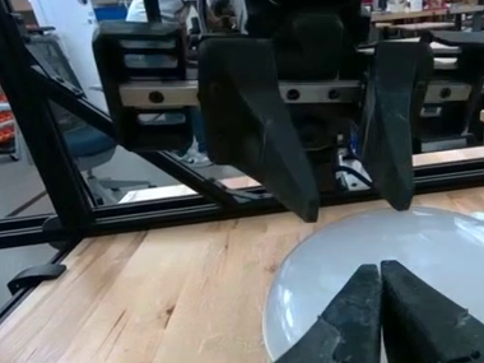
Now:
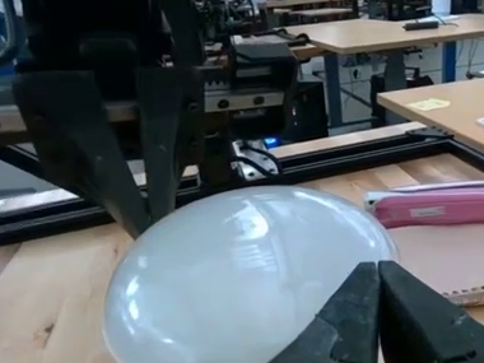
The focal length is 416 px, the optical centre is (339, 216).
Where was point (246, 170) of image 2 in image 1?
[349, 180]
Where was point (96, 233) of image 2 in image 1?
[210, 228]
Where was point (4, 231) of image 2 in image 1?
[138, 218]
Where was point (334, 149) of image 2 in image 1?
[436, 165]
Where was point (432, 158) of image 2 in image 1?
out of view
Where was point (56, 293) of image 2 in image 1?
[176, 279]
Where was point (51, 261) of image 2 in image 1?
[172, 250]
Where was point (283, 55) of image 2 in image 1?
moved
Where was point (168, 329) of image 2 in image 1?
hidden
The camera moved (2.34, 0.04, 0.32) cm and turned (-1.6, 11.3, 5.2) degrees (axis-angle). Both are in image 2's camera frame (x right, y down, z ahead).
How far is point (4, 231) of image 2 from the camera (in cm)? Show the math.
In image 1: (138, 218)
Lens distortion: small
With the camera's turn undone = (138, 218) rotated by (1.6, -11.3, -5.2) degrees = (25, 230)
Disparity in x = 25 - 4 = 21 px
Pixels from centre = 25 - 339 = -314 px
Depth = (focal length * move right - pixels from centre * move ahead) / disparity = (416 * 2.34 - (-314) * 0.32) / 21 = (973.44 - (-100.48)) / 21 = 1073.92 / 21 = 51.1 cm
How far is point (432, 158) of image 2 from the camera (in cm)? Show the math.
In image 1: out of view, so can't triangulate
Depth ≈ 64.7 cm
